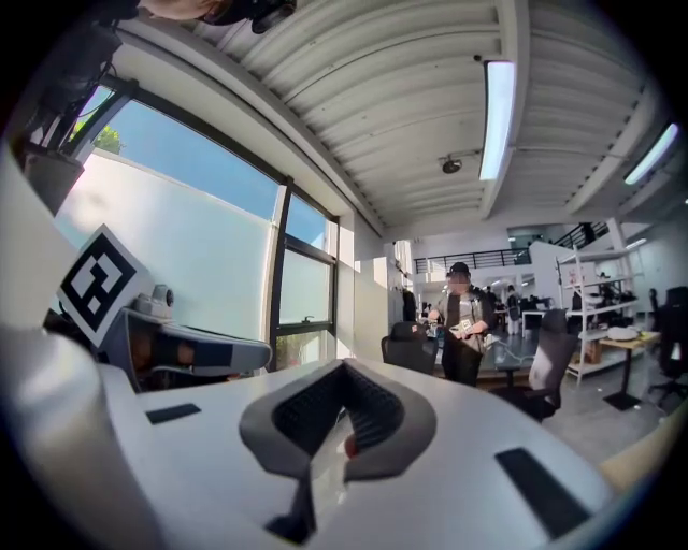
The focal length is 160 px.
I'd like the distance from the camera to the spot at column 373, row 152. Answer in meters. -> 1.39 metres
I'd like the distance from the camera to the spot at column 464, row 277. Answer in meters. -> 1.30 metres
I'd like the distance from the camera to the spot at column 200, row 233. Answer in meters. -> 0.84 metres
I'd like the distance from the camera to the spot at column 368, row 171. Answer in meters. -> 1.67 metres
